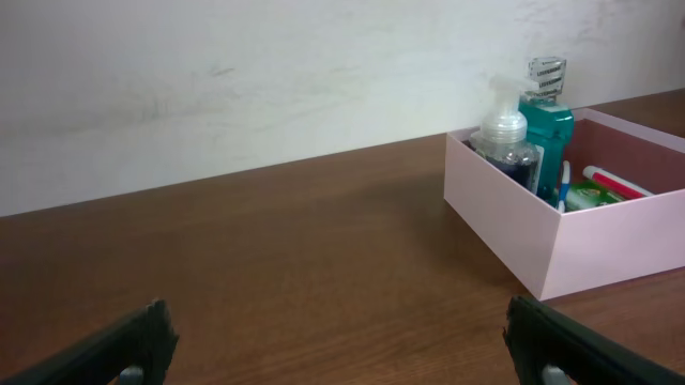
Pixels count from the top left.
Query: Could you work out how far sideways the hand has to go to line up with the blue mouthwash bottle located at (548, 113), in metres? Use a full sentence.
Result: The left-right offset of the blue mouthwash bottle located at (548, 113) with respect to the end effector is 0.199 meters to the right.
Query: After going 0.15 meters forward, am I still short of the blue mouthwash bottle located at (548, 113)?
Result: yes
